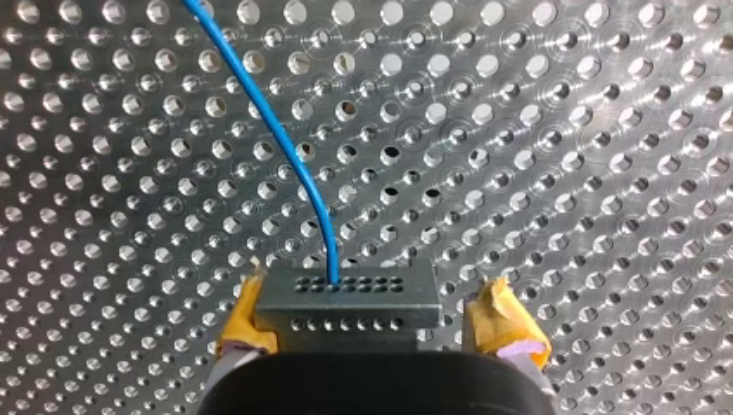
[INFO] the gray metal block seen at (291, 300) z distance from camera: 12.2cm
